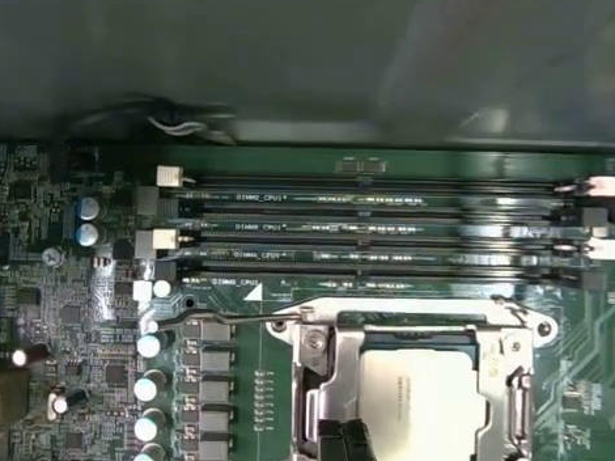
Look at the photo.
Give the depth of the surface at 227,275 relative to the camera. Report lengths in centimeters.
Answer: 18.4 centimeters
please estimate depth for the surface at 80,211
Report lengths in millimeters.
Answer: 178 millimeters
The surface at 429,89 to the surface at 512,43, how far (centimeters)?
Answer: 3.1 centimeters
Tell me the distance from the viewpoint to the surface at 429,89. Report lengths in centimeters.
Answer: 12.0 centimeters
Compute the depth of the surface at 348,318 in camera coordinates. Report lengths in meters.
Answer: 0.183 meters
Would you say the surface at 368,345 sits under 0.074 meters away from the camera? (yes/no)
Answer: no
